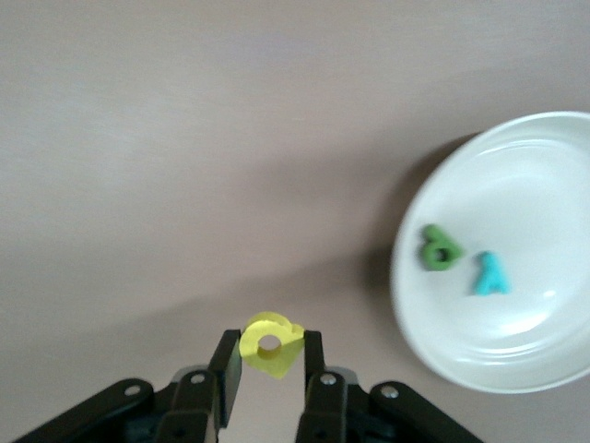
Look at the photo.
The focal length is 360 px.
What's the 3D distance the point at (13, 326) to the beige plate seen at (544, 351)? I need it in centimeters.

About 39.3 cm.

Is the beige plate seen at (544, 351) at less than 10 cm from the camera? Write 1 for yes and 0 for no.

0

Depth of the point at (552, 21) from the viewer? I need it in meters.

I'd say 0.229 m.

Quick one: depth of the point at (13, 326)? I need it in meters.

Around 0.250 m.

